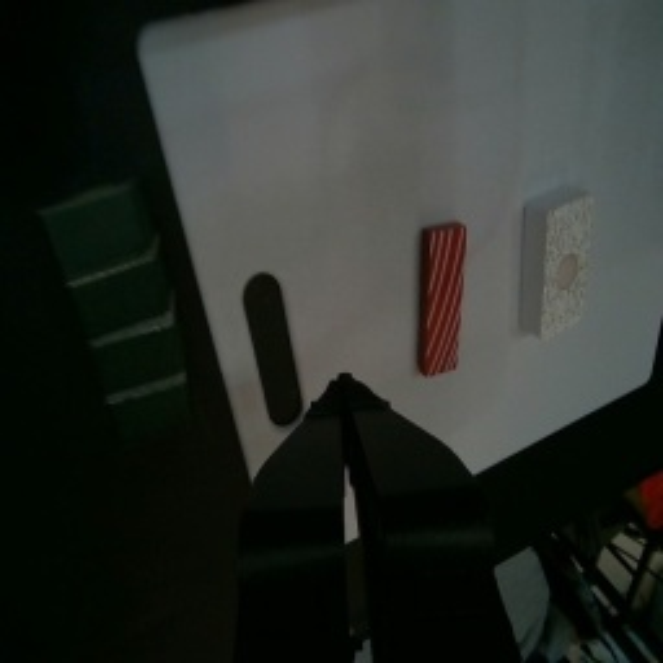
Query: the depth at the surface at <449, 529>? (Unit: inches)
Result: It's roughly 2.8 inches from the lens.
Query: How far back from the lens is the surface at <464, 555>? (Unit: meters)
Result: Roughly 0.071 meters.
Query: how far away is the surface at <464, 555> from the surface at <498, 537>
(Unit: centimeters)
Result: Around 0.6 centimeters.
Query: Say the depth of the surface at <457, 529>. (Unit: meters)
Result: It's about 0.072 meters away.
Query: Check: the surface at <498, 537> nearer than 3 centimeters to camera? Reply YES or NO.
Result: NO
